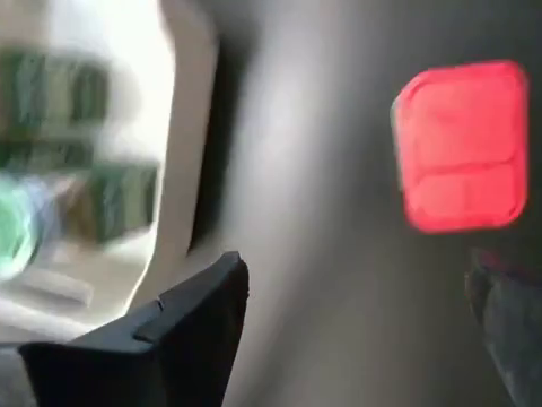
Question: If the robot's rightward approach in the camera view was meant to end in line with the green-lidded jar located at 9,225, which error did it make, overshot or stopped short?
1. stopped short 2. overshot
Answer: 2

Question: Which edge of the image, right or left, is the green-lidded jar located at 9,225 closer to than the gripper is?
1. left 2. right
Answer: 1

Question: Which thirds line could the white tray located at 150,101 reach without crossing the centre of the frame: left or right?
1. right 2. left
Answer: 2

